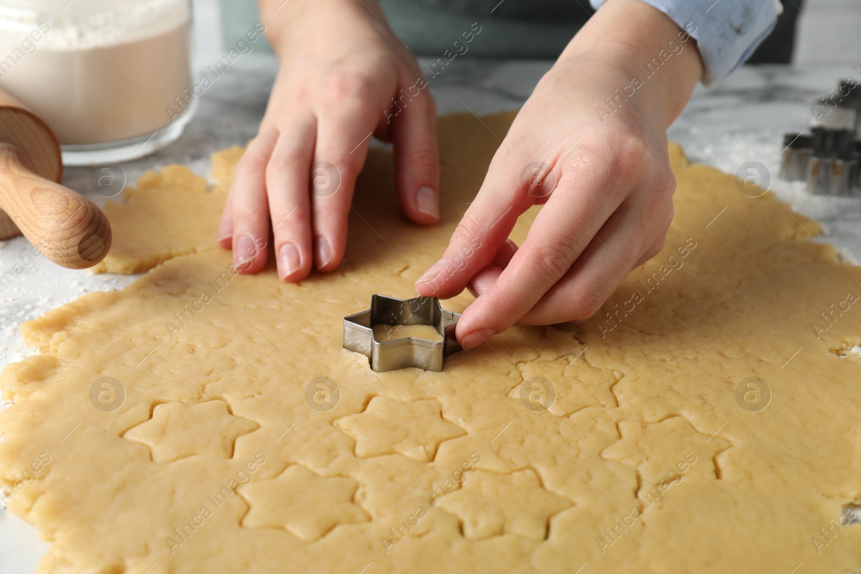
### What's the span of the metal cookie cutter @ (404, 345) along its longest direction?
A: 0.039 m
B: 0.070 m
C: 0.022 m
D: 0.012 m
A

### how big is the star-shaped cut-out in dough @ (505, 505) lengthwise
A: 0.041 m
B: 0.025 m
A

